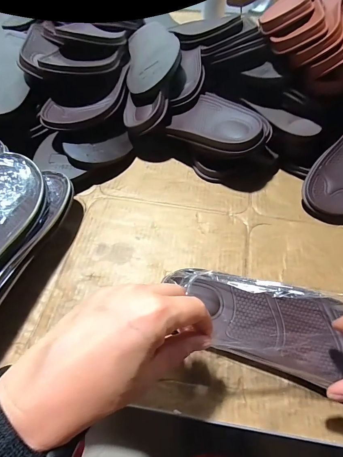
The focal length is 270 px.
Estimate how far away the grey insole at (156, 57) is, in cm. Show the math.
Edges: (150, 22), (150, 89)
Actual size ~ 12.2 cm
Size in pixels = 89 - 22 = 67 px
Distance = focal length * actual size / size in pixels = 270 * 12.2 / 67 = 49.2 cm
